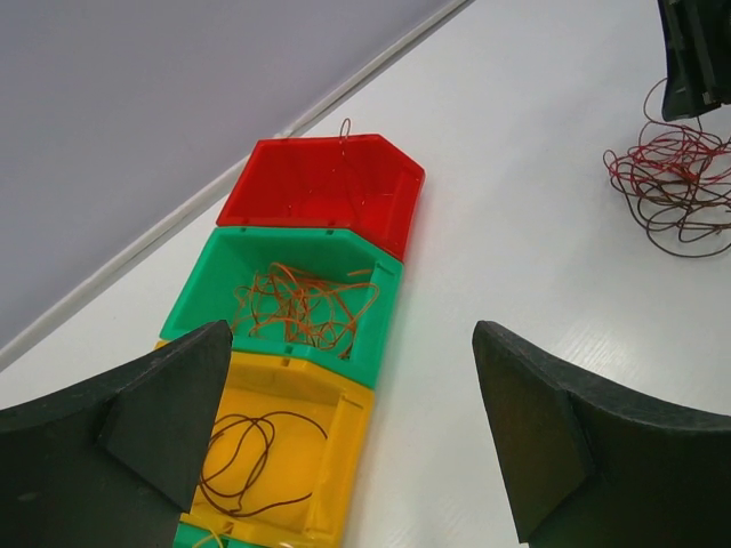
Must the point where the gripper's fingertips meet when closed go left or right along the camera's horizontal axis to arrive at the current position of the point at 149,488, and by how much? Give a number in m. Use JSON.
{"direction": "left", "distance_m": 0.041}

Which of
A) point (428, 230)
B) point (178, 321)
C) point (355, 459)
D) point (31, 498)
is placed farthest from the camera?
point (428, 230)

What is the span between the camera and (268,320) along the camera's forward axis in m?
0.44

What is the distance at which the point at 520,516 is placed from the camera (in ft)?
0.35

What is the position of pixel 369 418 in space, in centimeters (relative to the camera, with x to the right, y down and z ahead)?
(0.1, 11.4, 37.1)

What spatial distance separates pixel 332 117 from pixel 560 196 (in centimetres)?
32.3

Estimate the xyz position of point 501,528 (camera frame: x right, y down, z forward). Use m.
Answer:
(0.092, 0.170, 0.305)

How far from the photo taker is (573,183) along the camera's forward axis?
44.5cm

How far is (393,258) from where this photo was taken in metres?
0.40

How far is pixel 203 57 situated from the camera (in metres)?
0.51

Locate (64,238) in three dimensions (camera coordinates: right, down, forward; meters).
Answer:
(-0.352, -0.049, 0.512)

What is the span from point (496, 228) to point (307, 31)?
0.37 meters

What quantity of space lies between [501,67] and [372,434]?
481 millimetres

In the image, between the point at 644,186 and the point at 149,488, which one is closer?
the point at 149,488

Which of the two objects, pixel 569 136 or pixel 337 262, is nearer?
pixel 337 262

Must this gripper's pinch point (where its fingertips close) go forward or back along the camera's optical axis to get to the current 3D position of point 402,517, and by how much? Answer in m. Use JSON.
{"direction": "forward", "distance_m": 0.175}

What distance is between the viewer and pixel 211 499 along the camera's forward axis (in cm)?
35.8

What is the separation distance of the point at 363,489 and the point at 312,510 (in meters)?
0.06

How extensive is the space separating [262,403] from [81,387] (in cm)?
31.7

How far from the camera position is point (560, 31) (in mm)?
583

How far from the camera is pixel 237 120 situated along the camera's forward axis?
0.58 metres

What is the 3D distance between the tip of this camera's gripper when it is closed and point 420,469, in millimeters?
233

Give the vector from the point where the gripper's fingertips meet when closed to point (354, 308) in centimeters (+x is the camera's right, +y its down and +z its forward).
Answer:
(-0.8, 1.1, 27.5)

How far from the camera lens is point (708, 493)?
0.05m

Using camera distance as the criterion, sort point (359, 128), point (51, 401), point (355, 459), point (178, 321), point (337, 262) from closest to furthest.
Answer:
point (51, 401), point (355, 459), point (178, 321), point (337, 262), point (359, 128)

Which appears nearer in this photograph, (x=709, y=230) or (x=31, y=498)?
(x=31, y=498)

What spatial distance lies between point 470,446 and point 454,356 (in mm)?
75
